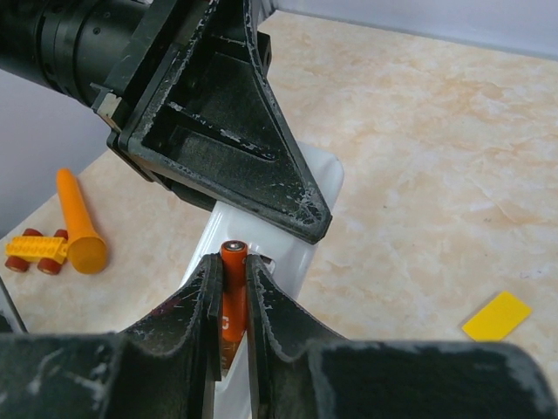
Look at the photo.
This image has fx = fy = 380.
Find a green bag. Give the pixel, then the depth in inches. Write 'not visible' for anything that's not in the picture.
not visible
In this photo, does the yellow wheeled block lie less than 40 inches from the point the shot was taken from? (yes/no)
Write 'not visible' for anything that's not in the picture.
yes
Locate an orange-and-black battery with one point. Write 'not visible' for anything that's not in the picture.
(233, 301)
